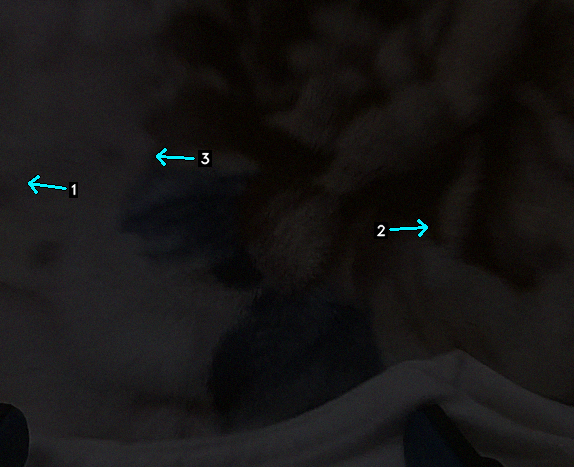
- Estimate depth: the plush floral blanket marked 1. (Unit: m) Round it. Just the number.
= 0.12
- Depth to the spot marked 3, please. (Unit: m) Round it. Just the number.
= 0.11
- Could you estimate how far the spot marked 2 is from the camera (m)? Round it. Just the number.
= 0.10
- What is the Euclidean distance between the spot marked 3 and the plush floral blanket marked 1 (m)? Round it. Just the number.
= 0.04
